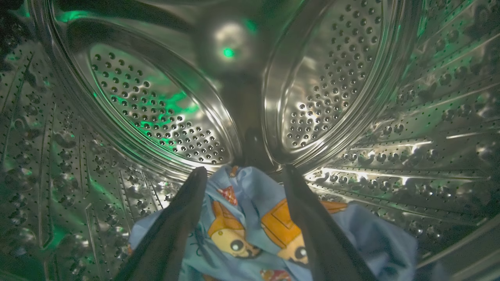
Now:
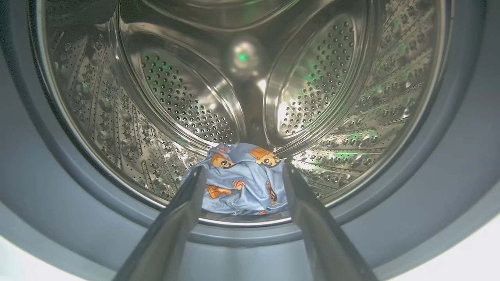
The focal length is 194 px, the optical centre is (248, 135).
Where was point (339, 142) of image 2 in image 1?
[370, 157]
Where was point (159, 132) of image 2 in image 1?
[121, 157]
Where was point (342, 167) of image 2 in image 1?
[383, 197]
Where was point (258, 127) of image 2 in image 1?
[257, 139]
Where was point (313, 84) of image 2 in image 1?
[328, 78]
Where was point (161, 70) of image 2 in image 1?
[119, 72]
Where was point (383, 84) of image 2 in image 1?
[437, 72]
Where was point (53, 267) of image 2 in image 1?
out of view
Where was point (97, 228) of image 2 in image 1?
out of view
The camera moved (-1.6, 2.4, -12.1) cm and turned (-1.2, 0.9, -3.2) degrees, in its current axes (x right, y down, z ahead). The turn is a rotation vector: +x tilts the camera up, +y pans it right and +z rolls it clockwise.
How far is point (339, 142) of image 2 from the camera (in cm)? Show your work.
Same point in image 1: (370, 157)
Lens distortion: small
Without the rotation = (370, 157) rotated by (1.2, -0.9, 3.2) degrees = (364, 159)
Disparity in x = 364 - 339 = 25 px
Pixels from centre = 364 - 248 = 116 px
Depth = (focal length * move right - pixels from centre * move ahead) / disparity = (194 * (-1.6) - 116 * (-12.1)) / 25 = (-310.4 - (-1403.6)) / 25 = 1093.2 / 25 = 43.7 cm
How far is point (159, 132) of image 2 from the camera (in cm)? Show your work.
Same point in image 1: (121, 157)
Lens distortion: small
Without the rotation = (121, 157) rotated by (1.2, -0.9, 3.2) degrees = (116, 146)
Disparity in x = 116 - 159 = -43 px
Pixels from centre = 116 - 248 = -132 px
Depth = (focal length * move right - pixels from centre * move ahead) / disparity = (194 * (-1.6) - (-132) * (-12.1)) / (-43) = (-310.4 - 1597.2) / (-43) = -1907.6 / (-43) = 44.4 cm
